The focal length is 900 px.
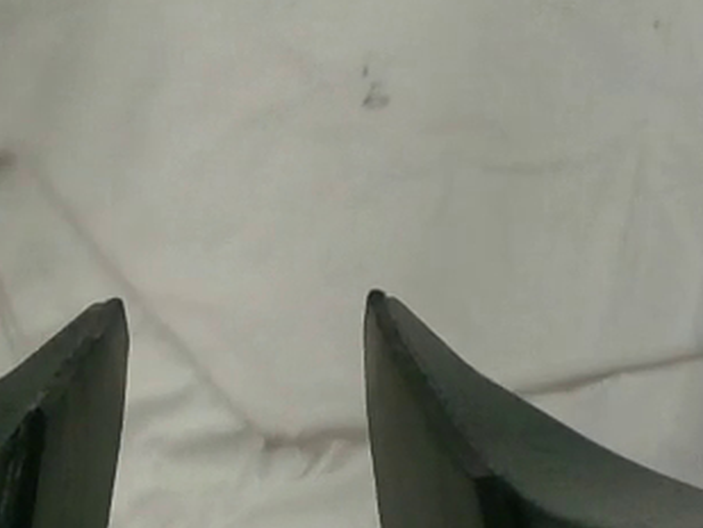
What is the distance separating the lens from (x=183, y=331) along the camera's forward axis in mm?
364

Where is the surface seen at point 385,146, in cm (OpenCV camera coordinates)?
(1.5, -5.3, 40.7)

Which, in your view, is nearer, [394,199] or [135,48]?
[135,48]

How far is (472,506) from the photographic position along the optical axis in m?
0.077

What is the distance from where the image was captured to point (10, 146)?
30.0 cm

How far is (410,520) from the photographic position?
109 mm

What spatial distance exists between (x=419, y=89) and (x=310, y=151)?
0.215ft

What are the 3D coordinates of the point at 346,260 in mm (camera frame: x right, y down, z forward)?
(-3, -2, 408)

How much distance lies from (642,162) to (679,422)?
0.633 feet

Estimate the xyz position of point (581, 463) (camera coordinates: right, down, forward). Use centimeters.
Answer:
(2.1, 1.8, 8.5)

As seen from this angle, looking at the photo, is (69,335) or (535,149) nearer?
(69,335)

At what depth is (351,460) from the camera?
44.0 cm

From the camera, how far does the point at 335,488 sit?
0.438 metres

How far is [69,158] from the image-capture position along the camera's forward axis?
0.316 meters

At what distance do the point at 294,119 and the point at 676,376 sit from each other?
35.8cm

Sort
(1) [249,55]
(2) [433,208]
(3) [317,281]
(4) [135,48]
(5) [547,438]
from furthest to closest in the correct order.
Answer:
(2) [433,208]
(3) [317,281]
(1) [249,55]
(4) [135,48]
(5) [547,438]

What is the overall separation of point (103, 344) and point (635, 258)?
47.2 centimetres

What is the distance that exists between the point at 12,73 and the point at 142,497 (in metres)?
0.182

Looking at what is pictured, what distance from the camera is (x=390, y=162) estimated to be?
16.15 inches

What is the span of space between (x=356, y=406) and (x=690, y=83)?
28.6 centimetres

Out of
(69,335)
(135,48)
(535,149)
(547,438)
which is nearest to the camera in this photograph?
(547,438)

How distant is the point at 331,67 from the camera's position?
0.378m
